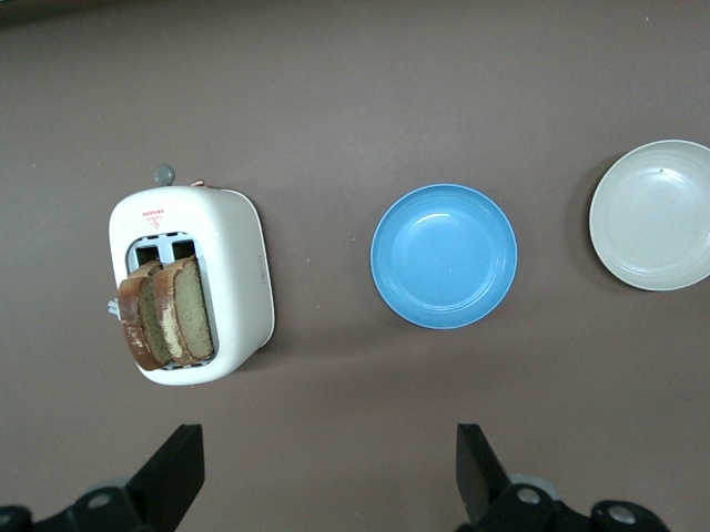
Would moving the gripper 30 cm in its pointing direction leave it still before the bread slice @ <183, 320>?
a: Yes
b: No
b
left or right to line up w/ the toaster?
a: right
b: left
b
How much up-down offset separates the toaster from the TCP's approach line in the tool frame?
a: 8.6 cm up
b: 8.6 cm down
a
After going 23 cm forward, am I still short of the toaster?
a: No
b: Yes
b
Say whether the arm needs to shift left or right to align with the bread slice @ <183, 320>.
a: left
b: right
a
